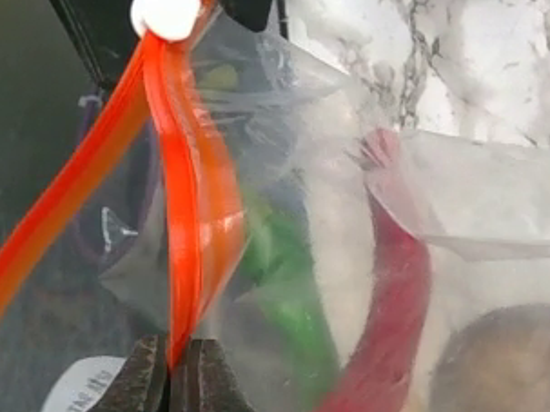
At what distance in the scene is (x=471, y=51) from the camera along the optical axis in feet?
1.76

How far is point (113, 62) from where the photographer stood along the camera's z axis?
23.2 centimetres

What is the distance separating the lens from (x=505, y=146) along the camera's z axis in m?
0.49

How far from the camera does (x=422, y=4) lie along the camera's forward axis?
0.57 metres

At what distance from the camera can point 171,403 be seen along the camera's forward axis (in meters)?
0.11

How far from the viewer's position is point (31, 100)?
25.52 inches

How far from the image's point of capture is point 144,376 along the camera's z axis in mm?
114

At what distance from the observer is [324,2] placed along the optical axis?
0.60 m
